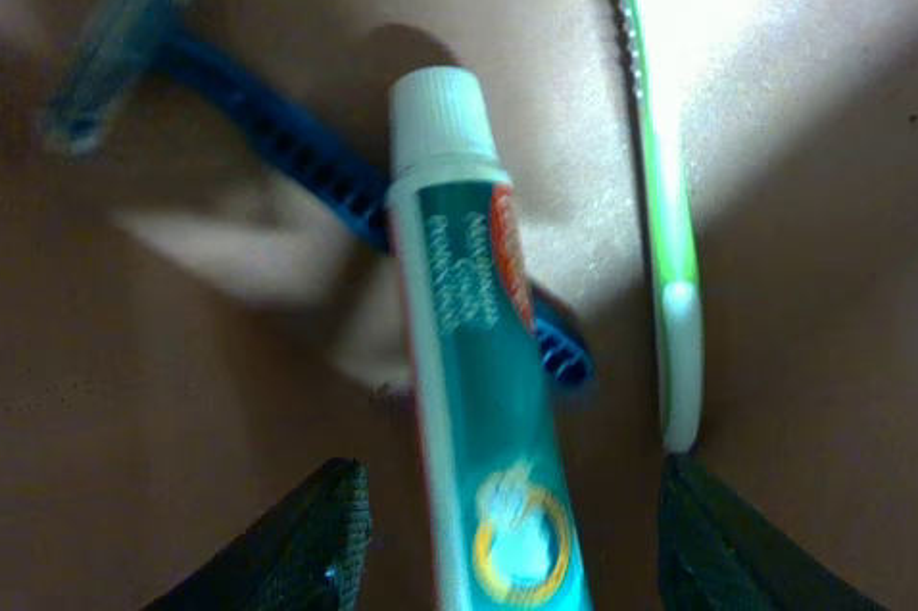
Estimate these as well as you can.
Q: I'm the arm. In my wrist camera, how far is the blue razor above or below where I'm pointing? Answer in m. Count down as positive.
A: -0.061
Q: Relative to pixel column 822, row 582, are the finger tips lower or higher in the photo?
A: higher
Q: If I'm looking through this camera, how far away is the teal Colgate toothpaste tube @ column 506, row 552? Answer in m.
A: 0.085
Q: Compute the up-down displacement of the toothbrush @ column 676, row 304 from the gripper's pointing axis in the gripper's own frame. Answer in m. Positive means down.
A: -0.008
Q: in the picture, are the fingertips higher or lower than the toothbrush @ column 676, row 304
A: lower
